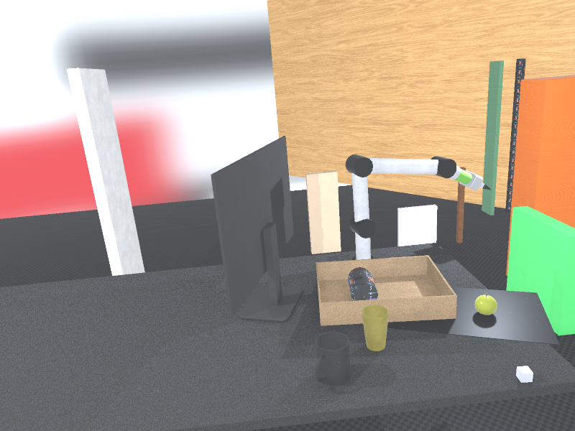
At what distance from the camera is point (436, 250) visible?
5.846ft

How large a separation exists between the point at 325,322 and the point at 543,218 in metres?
1.80

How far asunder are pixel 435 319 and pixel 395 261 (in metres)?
0.31

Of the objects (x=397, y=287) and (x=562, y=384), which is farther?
(x=397, y=287)

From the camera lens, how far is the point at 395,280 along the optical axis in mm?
1551

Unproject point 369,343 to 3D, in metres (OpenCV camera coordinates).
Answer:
(0.221, 0.342, 1.177)

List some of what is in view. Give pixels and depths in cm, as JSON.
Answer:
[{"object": "jar", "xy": [361, 284], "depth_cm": 136.9}, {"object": "cup", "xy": [375, 326], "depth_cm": 114.6}, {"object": "cube", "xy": [524, 374], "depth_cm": 101.4}]

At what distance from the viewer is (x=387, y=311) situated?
1.17m

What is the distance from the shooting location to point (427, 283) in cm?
151.1

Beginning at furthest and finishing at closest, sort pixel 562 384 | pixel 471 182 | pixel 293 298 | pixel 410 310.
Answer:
pixel 471 182 → pixel 293 298 → pixel 410 310 → pixel 562 384

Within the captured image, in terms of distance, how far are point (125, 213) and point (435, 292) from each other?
180.3cm

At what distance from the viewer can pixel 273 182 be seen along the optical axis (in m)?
1.46

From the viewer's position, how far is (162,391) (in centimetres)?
109.5

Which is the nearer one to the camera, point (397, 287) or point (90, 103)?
point (397, 287)

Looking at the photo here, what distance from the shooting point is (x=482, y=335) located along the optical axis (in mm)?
1207

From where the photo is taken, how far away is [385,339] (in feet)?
3.87

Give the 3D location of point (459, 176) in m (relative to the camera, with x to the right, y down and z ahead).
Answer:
(0.645, -0.147, 1.645)

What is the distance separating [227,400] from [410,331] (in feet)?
1.79
